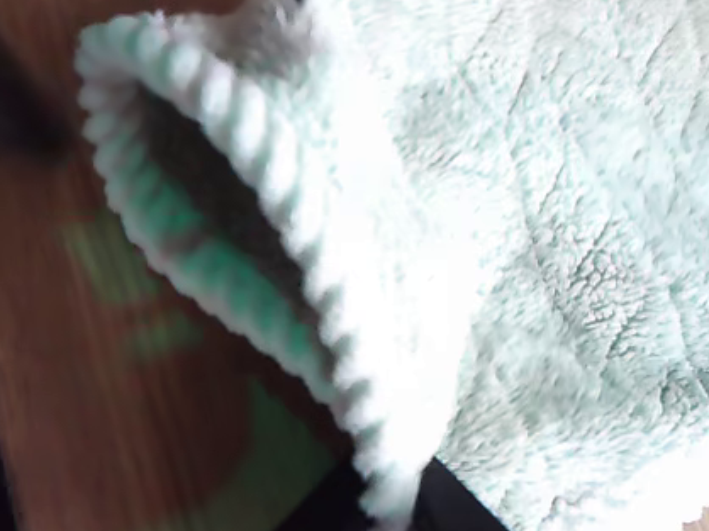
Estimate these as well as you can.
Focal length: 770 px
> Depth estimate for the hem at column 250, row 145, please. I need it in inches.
4.2
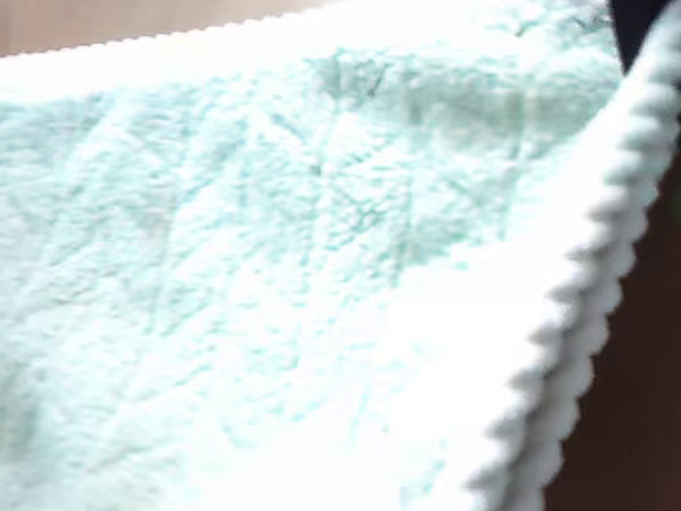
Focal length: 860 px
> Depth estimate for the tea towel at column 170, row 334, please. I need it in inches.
8.2
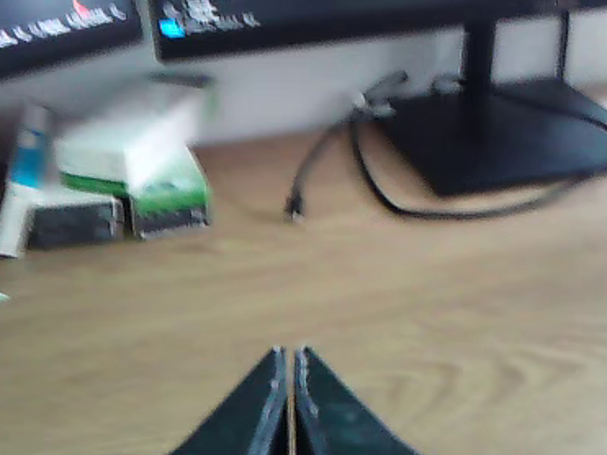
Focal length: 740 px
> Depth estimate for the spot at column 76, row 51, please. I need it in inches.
18.4
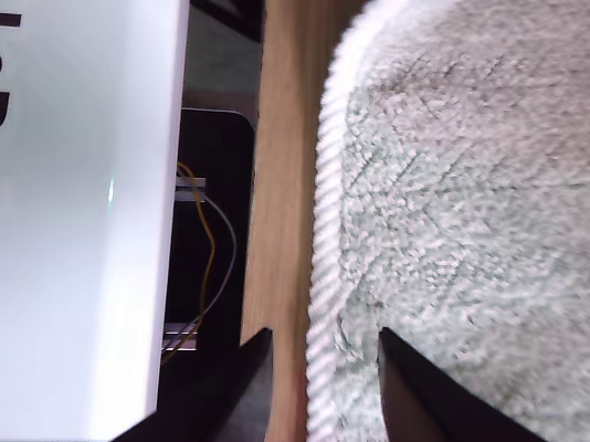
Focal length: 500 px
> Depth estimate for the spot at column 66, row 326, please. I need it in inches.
7.1
